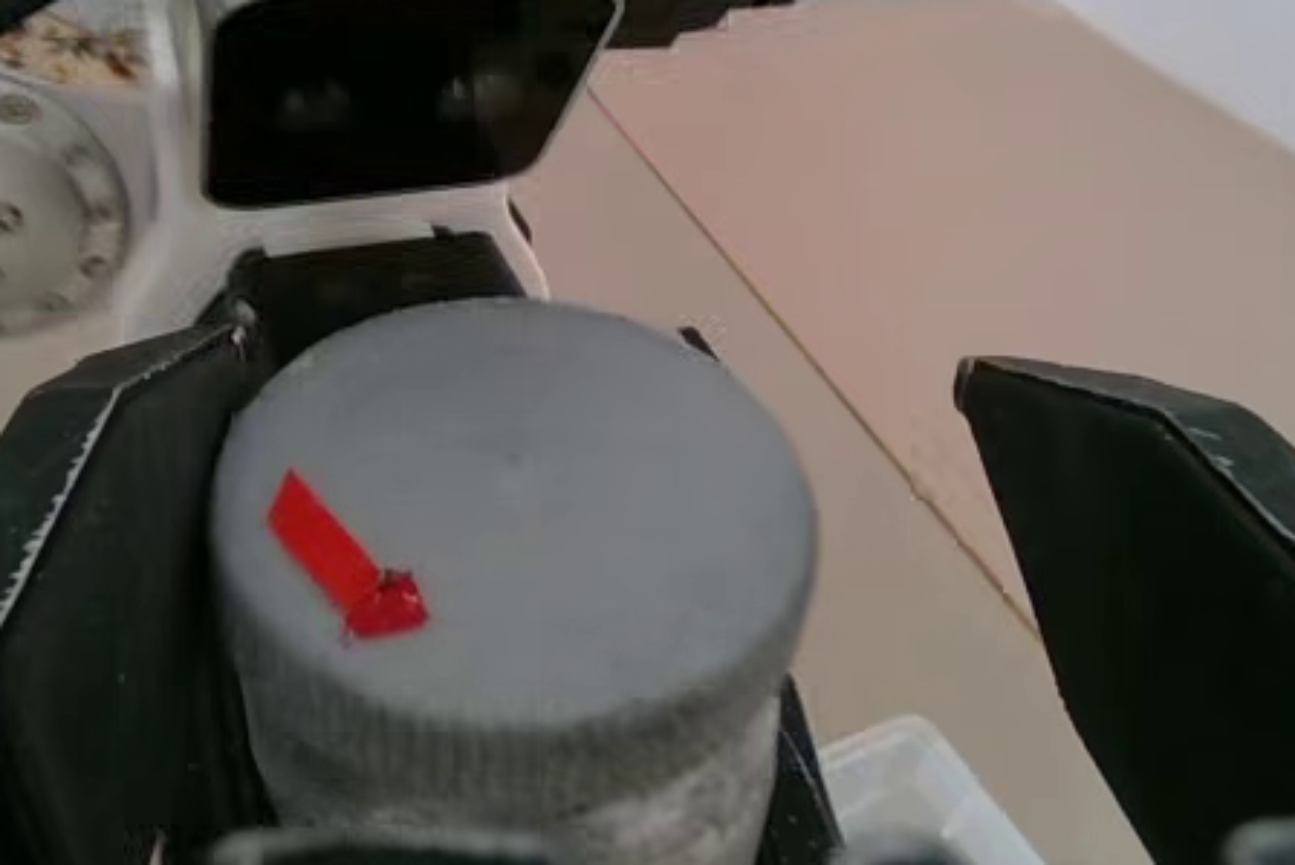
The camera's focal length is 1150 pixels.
<question>Find the grey lid and give the pixel.</question>
<answer>(541, 501)</answer>
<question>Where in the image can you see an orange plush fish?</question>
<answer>not in frame</answer>
